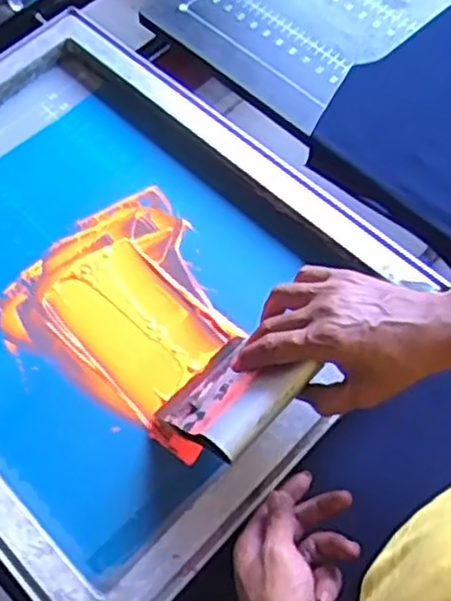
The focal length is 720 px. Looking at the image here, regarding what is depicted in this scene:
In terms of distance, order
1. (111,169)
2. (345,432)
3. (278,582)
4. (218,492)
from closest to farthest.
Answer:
(278,582) < (218,492) < (345,432) < (111,169)

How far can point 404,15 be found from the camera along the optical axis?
32.20 inches

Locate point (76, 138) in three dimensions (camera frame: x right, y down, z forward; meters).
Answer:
(-0.152, -0.166, 0.718)

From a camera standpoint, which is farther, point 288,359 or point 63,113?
point 63,113

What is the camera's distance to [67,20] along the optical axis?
2.545 feet

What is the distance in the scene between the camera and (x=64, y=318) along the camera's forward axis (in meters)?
0.644

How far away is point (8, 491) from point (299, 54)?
54.5 centimetres

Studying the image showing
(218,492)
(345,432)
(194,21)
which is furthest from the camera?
(194,21)

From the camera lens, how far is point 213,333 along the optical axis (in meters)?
0.643

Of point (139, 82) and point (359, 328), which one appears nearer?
point (359, 328)

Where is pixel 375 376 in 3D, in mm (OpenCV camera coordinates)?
(101, 51, 506)

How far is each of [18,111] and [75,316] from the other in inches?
9.79

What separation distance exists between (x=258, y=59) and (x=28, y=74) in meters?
0.253

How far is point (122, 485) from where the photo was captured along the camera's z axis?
23.02 inches

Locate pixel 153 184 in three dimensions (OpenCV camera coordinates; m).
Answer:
(-0.072, -0.115, 0.706)

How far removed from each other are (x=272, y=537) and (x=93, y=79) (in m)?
0.502

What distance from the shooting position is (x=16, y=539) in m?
0.541

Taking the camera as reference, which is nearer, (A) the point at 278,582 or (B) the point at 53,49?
(A) the point at 278,582

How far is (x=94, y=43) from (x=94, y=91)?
0.058 meters

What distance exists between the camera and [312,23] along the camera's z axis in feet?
2.647

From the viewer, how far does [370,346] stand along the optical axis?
19.67 inches

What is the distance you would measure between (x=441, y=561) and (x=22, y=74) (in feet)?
1.993

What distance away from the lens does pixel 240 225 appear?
2.240ft
